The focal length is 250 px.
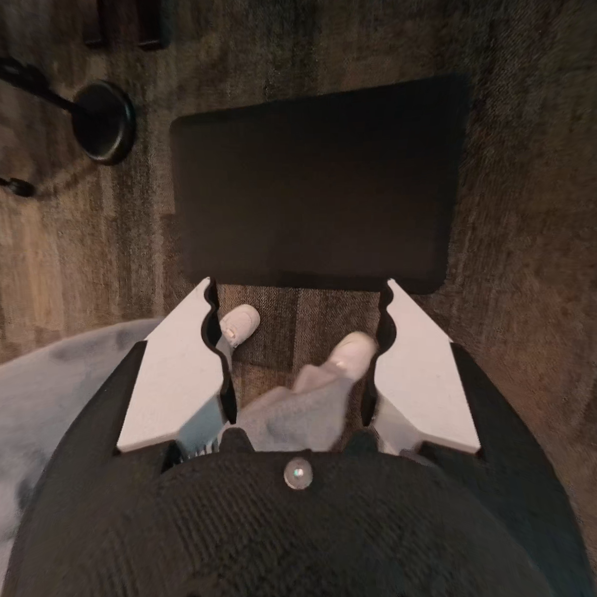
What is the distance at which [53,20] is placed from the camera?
0.826m

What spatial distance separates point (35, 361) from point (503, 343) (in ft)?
3.259

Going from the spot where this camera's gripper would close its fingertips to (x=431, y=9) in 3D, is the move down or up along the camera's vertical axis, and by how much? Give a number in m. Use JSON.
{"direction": "up", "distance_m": 0.646}

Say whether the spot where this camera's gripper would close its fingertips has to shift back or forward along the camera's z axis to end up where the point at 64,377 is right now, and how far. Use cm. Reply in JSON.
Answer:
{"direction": "forward", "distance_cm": 26.4}

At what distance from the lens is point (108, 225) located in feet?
3.005

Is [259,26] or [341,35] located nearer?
[341,35]

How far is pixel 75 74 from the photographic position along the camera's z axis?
84.2cm

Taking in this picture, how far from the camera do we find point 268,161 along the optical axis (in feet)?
2.371

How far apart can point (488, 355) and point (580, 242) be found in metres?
0.326

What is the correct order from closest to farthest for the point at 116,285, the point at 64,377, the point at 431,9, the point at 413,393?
the point at 413,393 → the point at 64,377 → the point at 431,9 → the point at 116,285

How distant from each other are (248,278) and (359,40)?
67.9 cm

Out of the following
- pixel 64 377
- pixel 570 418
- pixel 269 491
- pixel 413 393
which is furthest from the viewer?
pixel 570 418

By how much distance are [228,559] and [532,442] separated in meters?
0.069

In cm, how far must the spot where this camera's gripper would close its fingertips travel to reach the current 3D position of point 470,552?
12.8

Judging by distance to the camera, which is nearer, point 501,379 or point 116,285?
point 501,379

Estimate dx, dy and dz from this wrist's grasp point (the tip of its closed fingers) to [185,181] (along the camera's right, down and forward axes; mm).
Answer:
(-364, -362, 651)

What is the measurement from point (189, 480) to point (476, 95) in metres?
0.848

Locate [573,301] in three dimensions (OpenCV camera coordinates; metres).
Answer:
(0.656, 0.008, 0.597)

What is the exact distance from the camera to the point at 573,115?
1.773 feet

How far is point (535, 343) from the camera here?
0.632 metres

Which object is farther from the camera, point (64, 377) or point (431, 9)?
point (431, 9)

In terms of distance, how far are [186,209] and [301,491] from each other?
917 millimetres

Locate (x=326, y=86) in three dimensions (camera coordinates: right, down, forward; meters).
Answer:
(0.074, -0.553, 0.654)

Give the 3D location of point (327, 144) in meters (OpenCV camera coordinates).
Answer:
(0.079, -0.414, 0.674)

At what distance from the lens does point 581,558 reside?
1.68 inches

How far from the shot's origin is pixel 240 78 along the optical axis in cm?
70.6

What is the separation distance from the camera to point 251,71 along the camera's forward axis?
2.281 feet
